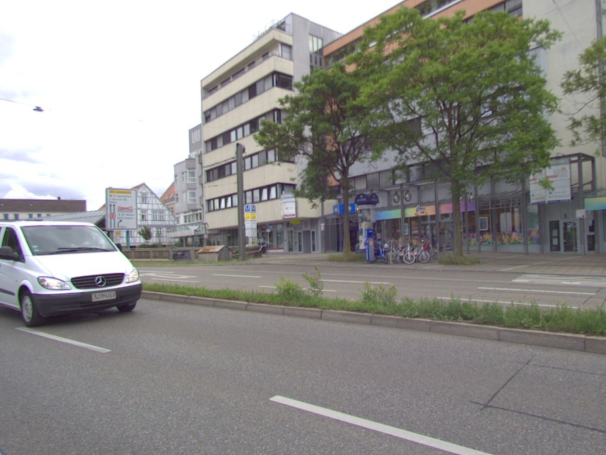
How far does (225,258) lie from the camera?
102 feet

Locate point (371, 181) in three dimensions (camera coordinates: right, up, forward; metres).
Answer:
(6.60, 4.30, 41.24)

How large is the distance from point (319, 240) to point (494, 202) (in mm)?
17986

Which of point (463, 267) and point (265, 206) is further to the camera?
point (265, 206)

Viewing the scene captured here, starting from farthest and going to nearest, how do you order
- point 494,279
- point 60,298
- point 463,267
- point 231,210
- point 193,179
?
point 193,179 > point 231,210 > point 463,267 > point 494,279 > point 60,298

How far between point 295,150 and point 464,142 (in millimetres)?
9781

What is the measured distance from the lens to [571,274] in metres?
16.2

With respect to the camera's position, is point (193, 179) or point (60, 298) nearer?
point (60, 298)

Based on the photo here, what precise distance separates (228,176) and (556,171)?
41126mm

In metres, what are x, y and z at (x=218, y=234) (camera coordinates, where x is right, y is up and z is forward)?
(-11.35, -0.97, 60.19)

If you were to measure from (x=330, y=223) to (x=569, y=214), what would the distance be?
826 inches

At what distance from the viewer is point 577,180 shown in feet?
89.0

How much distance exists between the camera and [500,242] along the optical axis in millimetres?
30604

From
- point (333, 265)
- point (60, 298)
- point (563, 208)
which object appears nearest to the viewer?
point (60, 298)

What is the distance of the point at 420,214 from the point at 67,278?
2837cm

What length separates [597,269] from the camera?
1745cm

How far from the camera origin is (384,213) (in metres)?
39.4

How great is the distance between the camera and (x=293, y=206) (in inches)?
1668

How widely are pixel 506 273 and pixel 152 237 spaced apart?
222 feet

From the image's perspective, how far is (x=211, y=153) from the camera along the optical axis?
57.3 m

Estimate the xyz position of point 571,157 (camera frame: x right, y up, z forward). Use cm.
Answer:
(1574, 401, 2451)

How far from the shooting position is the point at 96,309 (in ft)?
31.4

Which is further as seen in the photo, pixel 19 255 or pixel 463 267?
pixel 463 267
